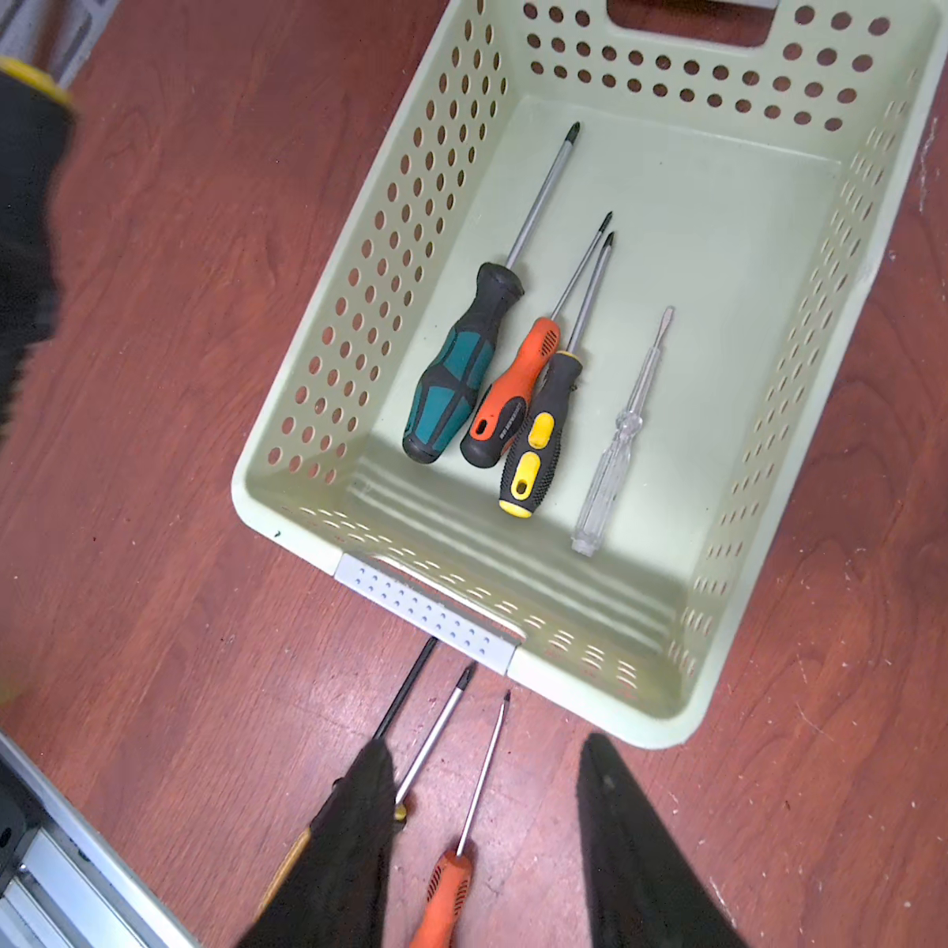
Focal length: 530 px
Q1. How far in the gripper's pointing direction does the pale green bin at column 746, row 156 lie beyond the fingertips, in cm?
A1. In the pointing direction, the distance still to close between the jaws and the pale green bin at column 746, row 156 is 27.3 centimetres.

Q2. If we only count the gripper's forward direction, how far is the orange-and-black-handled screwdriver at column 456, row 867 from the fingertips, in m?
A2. The axial distance from the jaws to the orange-and-black-handled screwdriver at column 456, row 867 is 0.085 metres.

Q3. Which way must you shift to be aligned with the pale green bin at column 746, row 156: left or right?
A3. With the gripper as reference, the pale green bin at column 746, row 156 sits to the right.

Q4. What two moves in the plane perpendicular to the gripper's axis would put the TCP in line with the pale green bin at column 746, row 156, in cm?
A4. In the end effector's frame, pointing the fingers straight at the pale green bin at column 746, row 156 calls for a shift of 13.4 centimetres to the right and 10.1 centimetres up.

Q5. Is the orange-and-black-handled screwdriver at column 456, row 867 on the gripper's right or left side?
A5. Relative to my fingers, the orange-and-black-handled screwdriver at column 456, row 867 is on my left.

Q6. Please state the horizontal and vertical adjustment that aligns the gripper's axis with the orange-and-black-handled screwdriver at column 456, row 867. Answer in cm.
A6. To center the orange-and-black-handled screwdriver at column 456, row 867 on the tool axis, the gripper moves 2.2 centimetres to the left and 18.3 centimetres down.

